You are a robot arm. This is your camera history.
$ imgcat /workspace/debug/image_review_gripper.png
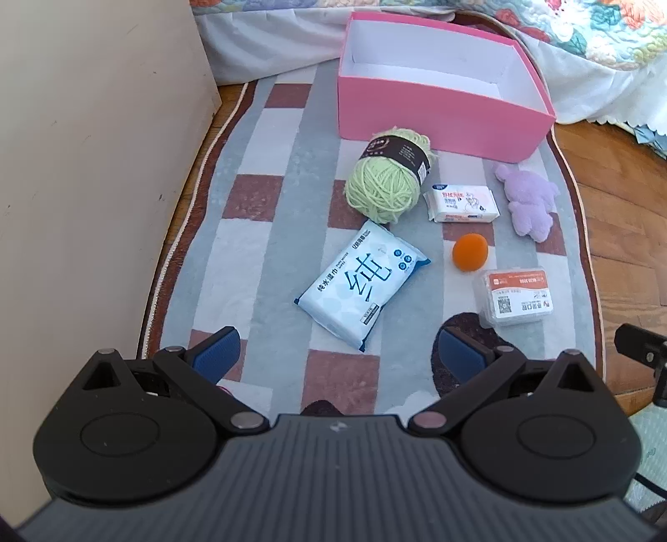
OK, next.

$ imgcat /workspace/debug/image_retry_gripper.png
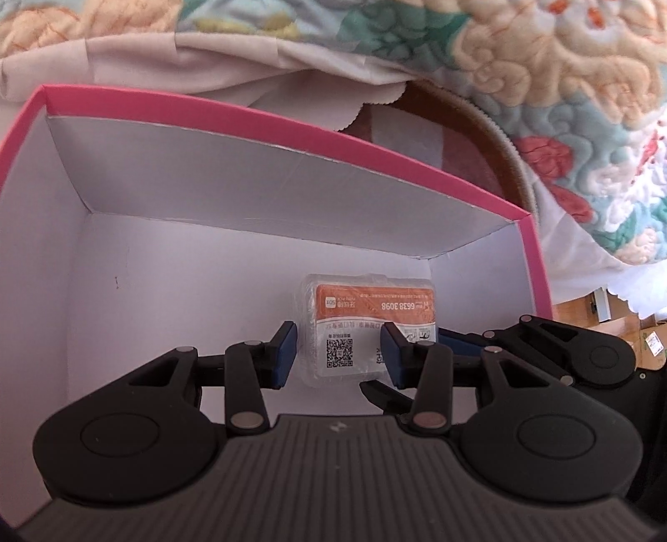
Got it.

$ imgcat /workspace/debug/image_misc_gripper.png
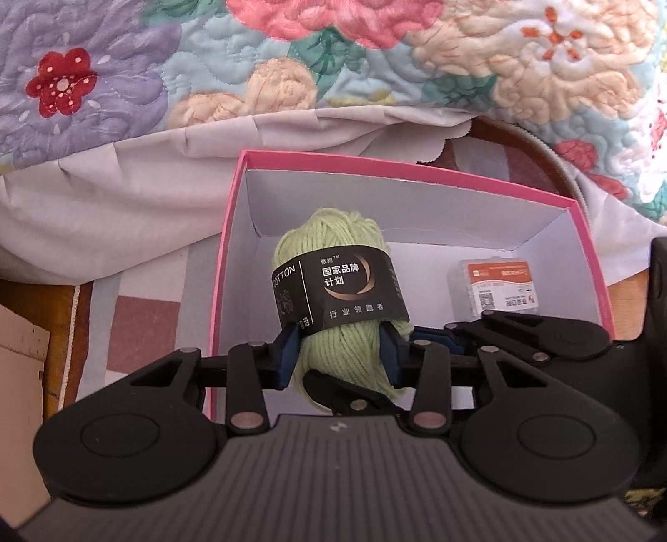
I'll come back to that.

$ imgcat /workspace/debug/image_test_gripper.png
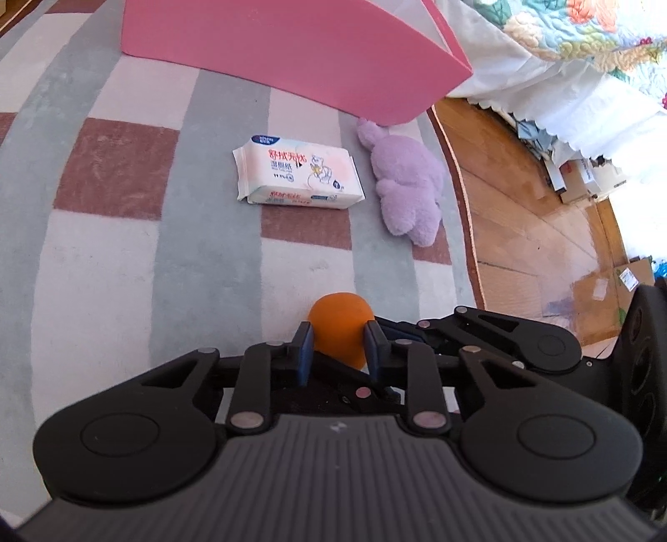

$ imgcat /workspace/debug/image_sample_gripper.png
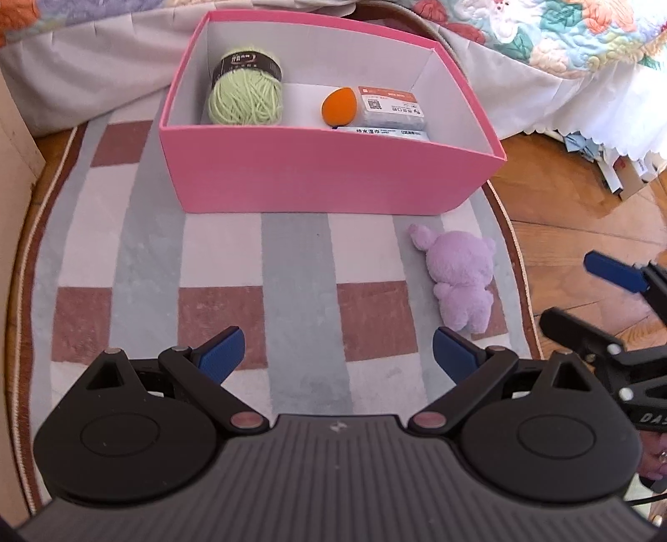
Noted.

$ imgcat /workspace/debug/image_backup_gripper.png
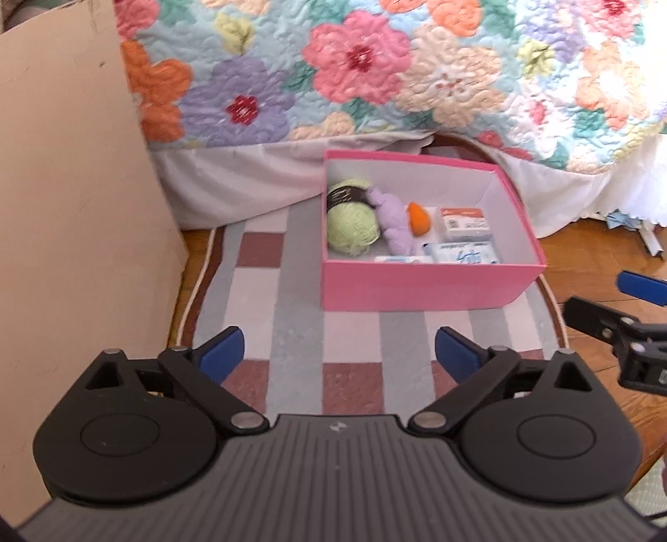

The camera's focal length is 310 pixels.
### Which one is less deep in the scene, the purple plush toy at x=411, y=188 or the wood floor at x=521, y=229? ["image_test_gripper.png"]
The purple plush toy

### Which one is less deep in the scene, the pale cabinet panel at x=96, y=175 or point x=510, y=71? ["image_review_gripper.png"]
The pale cabinet panel at x=96, y=175

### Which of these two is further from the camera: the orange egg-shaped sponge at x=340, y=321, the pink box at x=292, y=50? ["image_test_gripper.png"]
The pink box

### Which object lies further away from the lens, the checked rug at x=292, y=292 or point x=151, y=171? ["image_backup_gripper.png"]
The checked rug at x=292, y=292

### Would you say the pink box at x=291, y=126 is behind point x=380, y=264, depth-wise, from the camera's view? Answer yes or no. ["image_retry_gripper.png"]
No

